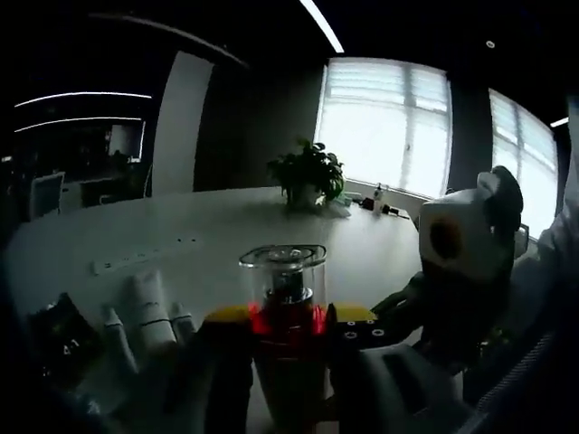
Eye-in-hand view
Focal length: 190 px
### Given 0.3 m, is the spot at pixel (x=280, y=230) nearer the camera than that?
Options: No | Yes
No

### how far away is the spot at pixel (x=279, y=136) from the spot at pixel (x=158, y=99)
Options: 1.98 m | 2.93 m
1.98 m

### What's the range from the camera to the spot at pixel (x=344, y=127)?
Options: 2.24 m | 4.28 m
2.24 m

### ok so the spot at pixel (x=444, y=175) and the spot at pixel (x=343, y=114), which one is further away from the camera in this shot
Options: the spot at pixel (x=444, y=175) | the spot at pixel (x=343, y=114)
the spot at pixel (x=343, y=114)

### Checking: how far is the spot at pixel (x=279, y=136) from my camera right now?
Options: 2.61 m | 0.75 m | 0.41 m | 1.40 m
2.61 m

